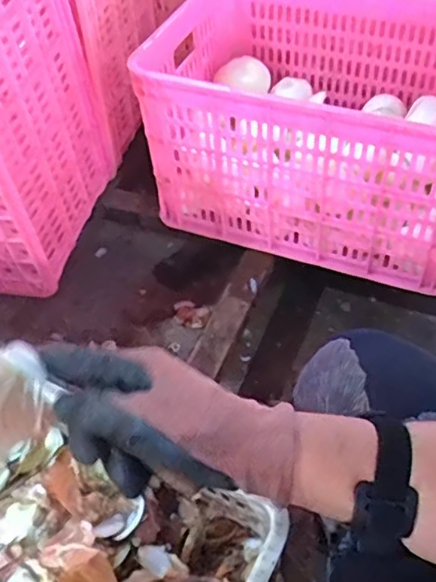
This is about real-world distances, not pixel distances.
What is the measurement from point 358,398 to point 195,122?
55.4 centimetres

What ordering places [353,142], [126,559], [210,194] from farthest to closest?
[210,194]
[353,142]
[126,559]

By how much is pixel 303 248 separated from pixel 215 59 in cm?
36.5

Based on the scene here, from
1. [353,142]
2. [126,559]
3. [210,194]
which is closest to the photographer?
[126,559]

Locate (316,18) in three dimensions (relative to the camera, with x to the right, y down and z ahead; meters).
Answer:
(0.169, -0.463, 1.024)

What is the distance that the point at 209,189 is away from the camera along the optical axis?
3.127 feet

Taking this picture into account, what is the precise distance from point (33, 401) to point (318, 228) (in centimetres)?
64.1

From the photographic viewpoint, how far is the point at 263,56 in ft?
3.620

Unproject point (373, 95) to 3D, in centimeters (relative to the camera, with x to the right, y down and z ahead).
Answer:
(28.9, -36.3, 111.2)

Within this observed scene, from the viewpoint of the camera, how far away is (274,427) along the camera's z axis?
0.332m

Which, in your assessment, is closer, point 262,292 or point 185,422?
point 185,422

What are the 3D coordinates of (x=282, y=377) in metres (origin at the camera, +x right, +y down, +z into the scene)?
(0.106, 0.144, 0.983)

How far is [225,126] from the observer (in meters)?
0.834

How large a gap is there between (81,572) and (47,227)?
1.784 feet

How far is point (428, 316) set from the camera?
3.421ft

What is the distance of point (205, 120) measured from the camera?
83.8 centimetres

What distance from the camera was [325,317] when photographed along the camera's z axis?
106.3 centimetres

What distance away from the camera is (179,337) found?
41.01 inches

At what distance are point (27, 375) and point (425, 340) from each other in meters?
0.818

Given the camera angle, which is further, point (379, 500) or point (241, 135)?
point (241, 135)

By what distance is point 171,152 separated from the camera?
0.912 m

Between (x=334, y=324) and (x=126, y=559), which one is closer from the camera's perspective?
(x=126, y=559)

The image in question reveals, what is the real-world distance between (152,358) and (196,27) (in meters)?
0.794
